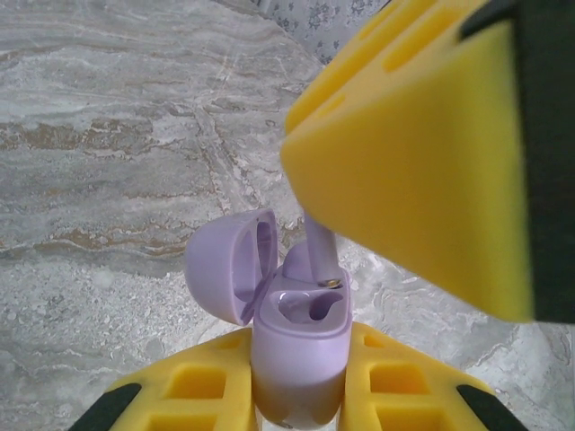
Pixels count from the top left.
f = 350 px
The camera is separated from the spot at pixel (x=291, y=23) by 0.665 m.
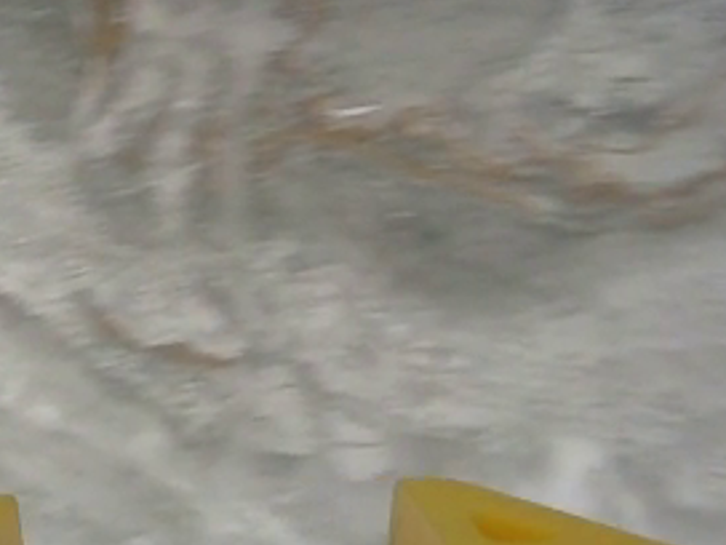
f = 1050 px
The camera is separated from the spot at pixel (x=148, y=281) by 0.242 m.
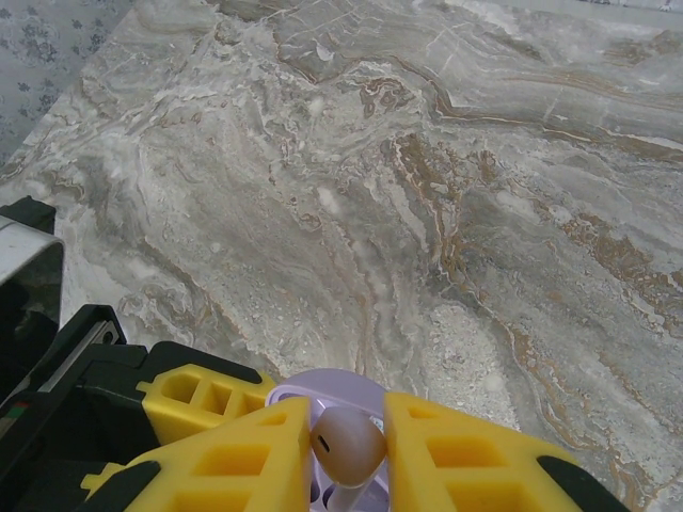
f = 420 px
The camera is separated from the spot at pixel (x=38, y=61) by 0.547 m.
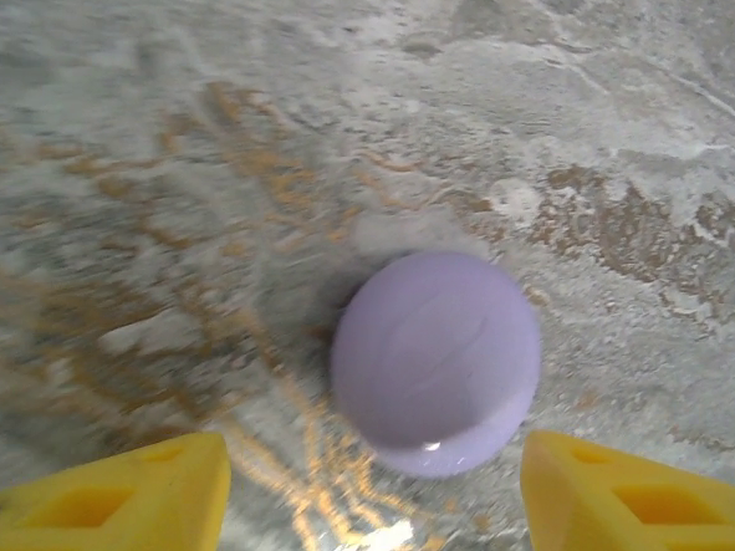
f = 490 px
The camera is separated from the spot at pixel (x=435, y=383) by 0.100 m.
